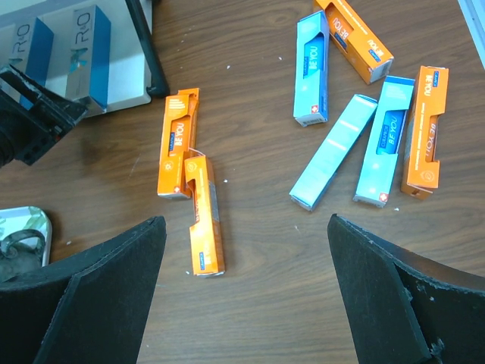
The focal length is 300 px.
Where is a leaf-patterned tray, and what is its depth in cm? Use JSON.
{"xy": [17, 219], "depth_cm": 50.2}
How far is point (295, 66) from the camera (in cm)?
46.0
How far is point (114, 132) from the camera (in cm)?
50.8
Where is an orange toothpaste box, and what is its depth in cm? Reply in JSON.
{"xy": [421, 167], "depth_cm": 34.7}
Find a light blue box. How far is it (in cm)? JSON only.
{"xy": [314, 181], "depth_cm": 37.0}
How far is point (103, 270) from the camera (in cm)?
8.8
